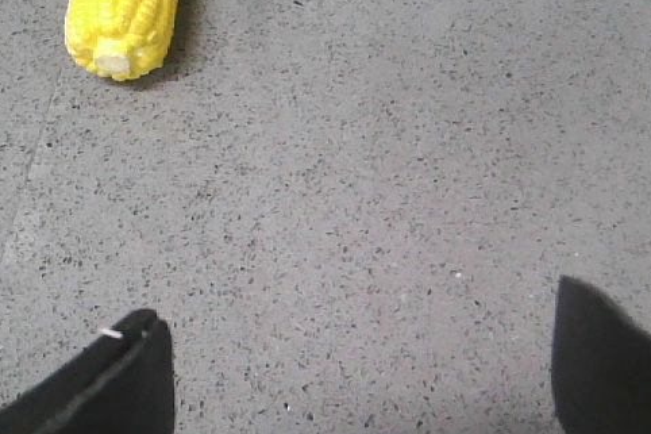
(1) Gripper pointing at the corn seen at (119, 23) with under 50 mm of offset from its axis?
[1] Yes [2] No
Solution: [2] No
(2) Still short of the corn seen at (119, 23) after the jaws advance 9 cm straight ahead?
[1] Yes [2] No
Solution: [1] Yes
